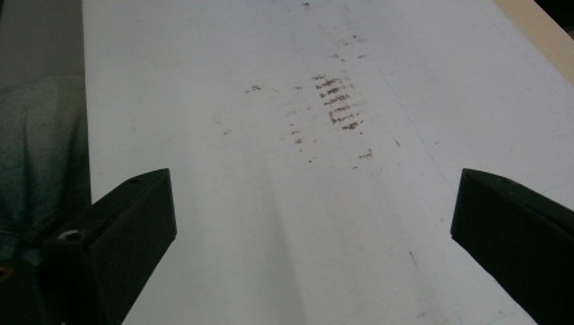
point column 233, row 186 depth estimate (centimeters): 25.6
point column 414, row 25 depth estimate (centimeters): 35.6
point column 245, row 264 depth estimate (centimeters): 22.9
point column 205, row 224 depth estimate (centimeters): 24.0
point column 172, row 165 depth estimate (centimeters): 26.1
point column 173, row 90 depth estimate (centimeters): 29.6
